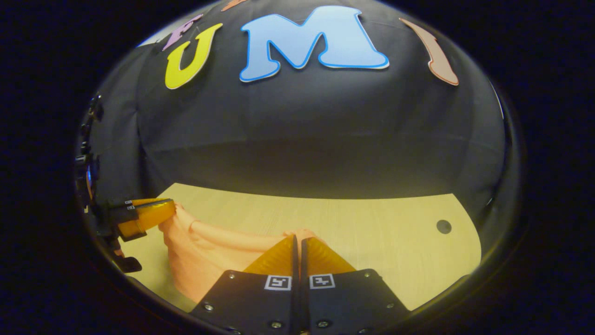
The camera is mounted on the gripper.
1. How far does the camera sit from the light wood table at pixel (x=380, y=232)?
0.255 m.
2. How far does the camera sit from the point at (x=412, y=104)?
0.229 m.
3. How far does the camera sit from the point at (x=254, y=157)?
0.387 m.
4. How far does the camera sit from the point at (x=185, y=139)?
0.423 m.
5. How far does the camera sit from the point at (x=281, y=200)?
0.395 m.
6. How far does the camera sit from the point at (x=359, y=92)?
0.253 m.
